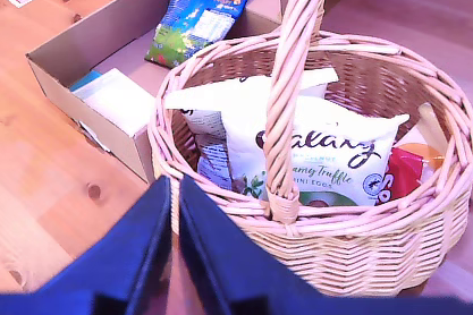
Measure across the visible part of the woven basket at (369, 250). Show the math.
Real size ≈ 20.8 cm
Edge pixels: (228, 41), (454, 244)
Apparent size = √((454 − 228)² + (244 − 41)²) = 304 px
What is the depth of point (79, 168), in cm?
50.0
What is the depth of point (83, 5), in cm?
72.6
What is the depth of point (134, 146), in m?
0.436
